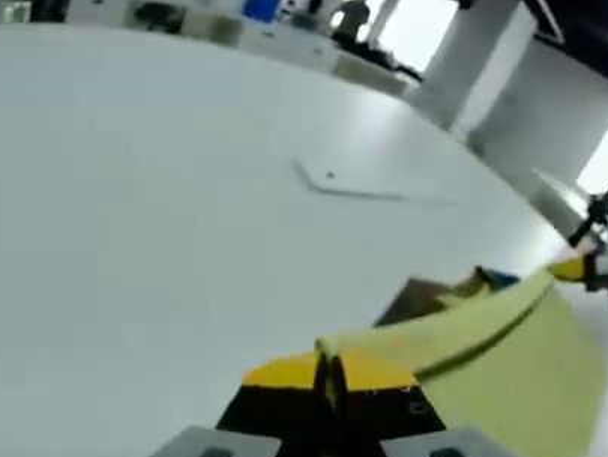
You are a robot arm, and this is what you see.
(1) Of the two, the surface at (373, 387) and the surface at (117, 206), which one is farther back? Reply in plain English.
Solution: Between the surface at (373, 387) and the surface at (117, 206), the object deeper in the scene is the surface at (117, 206).
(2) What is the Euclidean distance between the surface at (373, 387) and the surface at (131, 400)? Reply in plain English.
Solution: The straight-line distance between the surface at (373, 387) and the surface at (131, 400) is 0.103 m.
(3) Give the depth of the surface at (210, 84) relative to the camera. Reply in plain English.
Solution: From where the picture was taken, the surface at (210, 84) is about 0.448 m away.
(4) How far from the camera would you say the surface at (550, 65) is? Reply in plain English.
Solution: Relative to the camera, the surface at (550, 65) sits at a depth of 3.228 m.
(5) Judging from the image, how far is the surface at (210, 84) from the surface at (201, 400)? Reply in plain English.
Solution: The surface at (210, 84) and the surface at (201, 400) sit about 0.451 m from each other.
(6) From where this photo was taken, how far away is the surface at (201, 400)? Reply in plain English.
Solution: The estimated depth of the surface at (201, 400) from the camera is 0.124 m.
